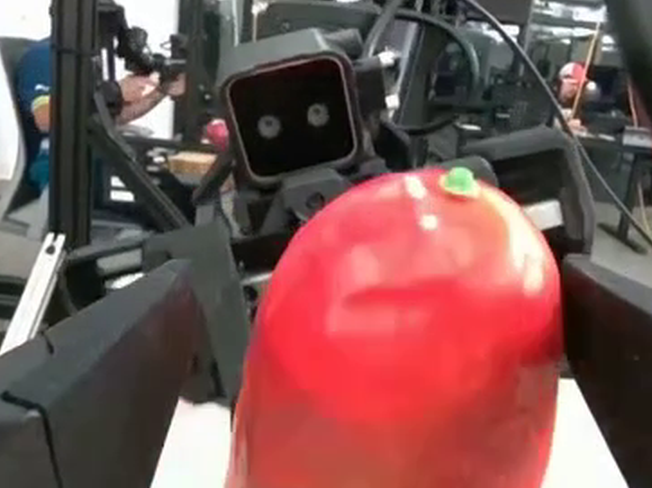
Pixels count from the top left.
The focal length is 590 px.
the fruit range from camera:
8.5 cm
